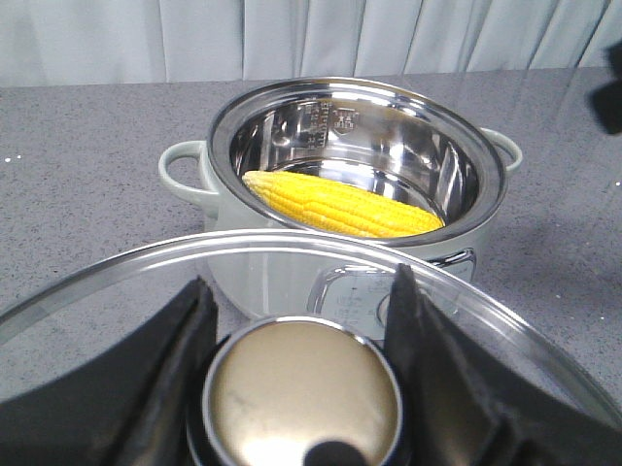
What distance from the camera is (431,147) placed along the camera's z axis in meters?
0.444

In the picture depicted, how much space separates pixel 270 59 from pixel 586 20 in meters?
0.594

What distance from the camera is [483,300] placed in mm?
172

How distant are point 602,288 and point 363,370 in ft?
1.544

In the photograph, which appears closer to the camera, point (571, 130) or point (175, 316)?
point (175, 316)

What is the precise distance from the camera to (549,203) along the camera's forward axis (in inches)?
22.90

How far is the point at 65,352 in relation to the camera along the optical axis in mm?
350

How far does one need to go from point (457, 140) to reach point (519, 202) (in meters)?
0.206

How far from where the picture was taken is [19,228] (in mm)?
462

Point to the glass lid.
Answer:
(118,282)

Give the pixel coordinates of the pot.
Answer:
(355, 181)

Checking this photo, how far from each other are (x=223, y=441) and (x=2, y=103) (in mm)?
697

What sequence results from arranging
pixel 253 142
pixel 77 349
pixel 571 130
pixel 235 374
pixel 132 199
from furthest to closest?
pixel 571 130, pixel 132 199, pixel 253 142, pixel 77 349, pixel 235 374

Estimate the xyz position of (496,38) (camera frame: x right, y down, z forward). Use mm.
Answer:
(325, -306, 849)

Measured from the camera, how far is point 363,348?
10.3cm

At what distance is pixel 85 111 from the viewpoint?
2.093 feet

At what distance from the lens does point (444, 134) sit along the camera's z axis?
1.419 feet

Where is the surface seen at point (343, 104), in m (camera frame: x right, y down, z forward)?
(0.031, -0.105, 0.468)

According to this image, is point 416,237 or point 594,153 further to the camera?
point 594,153
